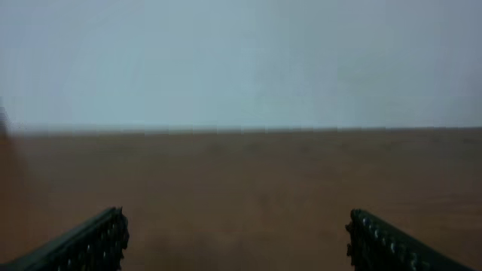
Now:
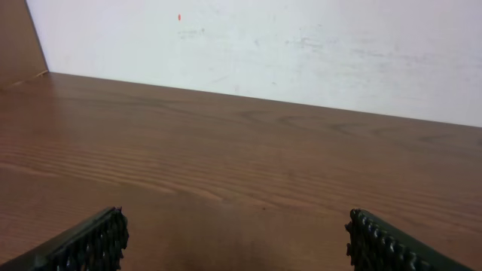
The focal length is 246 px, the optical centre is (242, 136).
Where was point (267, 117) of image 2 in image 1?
[239, 141]
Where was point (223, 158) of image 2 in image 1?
[198, 189]
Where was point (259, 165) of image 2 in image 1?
[234, 192]
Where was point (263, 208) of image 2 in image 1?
[241, 235]
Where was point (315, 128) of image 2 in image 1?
[286, 147]
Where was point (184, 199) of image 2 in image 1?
[161, 237]
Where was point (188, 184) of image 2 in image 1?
[164, 221]
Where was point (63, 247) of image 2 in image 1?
on the gripper
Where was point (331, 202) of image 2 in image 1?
[307, 218]
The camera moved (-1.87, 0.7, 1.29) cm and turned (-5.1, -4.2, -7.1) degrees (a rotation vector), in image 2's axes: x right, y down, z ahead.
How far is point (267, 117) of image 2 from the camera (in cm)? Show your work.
Same point in image 1: (239, 141)
Lens distortion: small
Corrected for the turn = (239, 141) rotated by (5.1, 4.2, 7.1) degrees = (258, 120)
Disparity in x = 258 - 267 = -9 px, too small to triangulate
Estimated depth ≈ 52.8 cm
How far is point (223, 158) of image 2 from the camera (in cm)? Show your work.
Same point in image 1: (198, 189)
Lens distortion: small
Corrected for the turn = (198, 189) rotated by (5.1, 4.2, 7.1) degrees = (212, 161)
Disparity in x = 212 - 223 = -11 px
Pixels from centre = 212 - 242 = -30 px
Depth = (focal length * move right - pixels from centre * move ahead) / disparity = (246 * (-1.87) - (-30) * 1.29) / (-11) = (-460.02 - (-38.7)) / (-11) = -421.32 / (-11) = 38.3 cm
